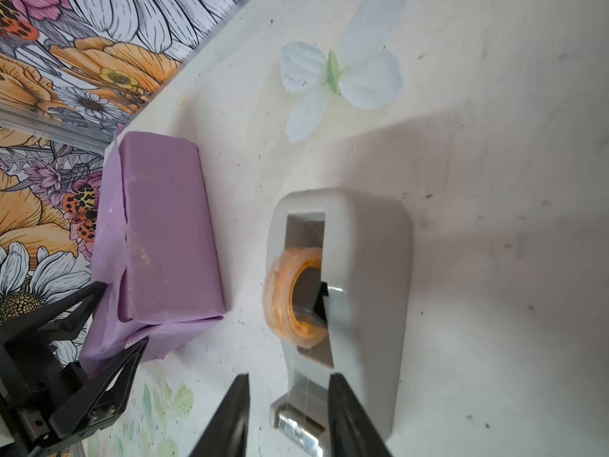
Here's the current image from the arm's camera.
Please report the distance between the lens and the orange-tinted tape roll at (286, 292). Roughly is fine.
11 centimeters
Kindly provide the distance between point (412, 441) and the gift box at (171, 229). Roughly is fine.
22 centimeters
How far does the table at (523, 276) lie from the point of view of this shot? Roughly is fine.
11 centimeters
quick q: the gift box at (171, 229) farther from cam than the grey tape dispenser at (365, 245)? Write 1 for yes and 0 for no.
1
